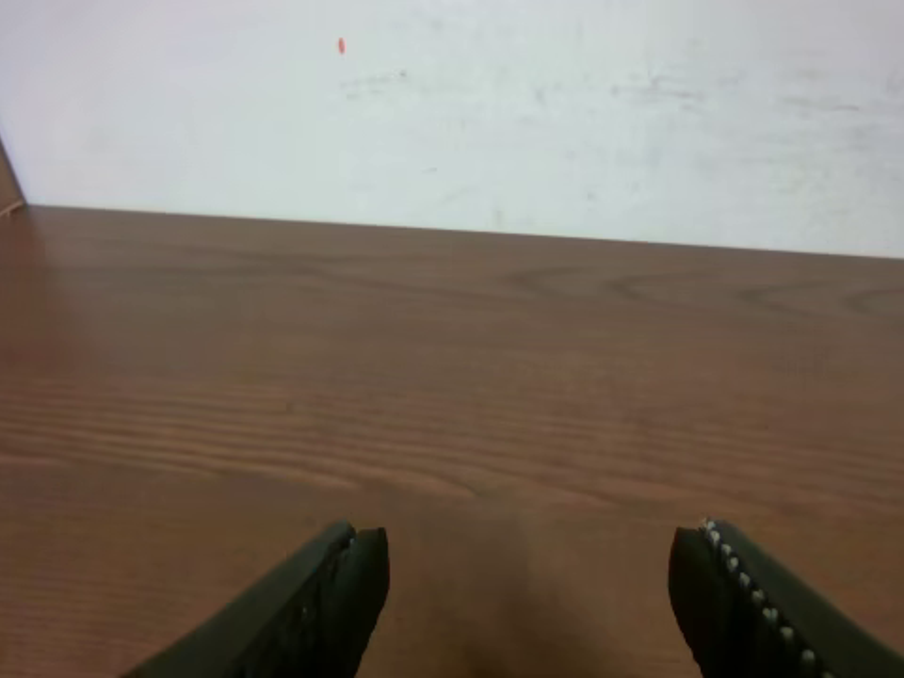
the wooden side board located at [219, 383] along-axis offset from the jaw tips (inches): 10.8
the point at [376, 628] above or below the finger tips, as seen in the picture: below
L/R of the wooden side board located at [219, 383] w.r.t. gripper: left
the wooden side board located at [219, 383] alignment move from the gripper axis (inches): left by 8.1, then down by 5.1
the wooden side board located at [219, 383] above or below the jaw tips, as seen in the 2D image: above
